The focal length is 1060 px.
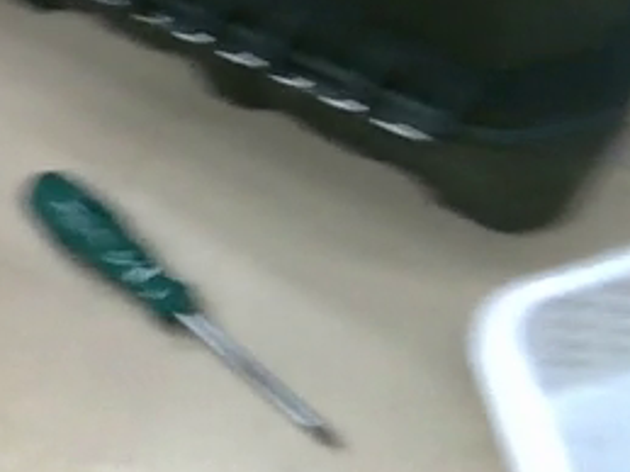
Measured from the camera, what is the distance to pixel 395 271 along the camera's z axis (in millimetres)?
409

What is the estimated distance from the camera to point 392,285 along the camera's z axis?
0.407 m

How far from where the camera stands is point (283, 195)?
0.429 m

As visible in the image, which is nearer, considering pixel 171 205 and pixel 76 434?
pixel 76 434

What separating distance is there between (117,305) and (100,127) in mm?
85

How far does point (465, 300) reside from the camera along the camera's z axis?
401mm

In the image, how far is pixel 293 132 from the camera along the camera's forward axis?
17.32 inches

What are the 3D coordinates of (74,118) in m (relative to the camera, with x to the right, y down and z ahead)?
(-0.107, -0.053, 0.462)

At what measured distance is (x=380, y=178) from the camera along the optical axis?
426mm

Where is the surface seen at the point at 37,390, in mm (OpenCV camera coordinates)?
(-111, 62, 412)

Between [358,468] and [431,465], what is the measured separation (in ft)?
0.080

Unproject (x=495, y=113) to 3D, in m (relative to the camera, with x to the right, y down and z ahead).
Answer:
(0.045, -0.032, 0.299)

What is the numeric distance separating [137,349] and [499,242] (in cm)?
14.0

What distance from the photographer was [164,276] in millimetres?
404

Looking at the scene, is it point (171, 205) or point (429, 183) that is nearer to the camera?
point (429, 183)

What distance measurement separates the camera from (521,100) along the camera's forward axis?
0.296 meters

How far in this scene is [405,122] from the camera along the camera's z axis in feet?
1.017

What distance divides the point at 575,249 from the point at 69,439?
19.7 cm

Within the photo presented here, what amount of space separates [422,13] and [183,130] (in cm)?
18.1

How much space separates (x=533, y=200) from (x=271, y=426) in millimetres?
120
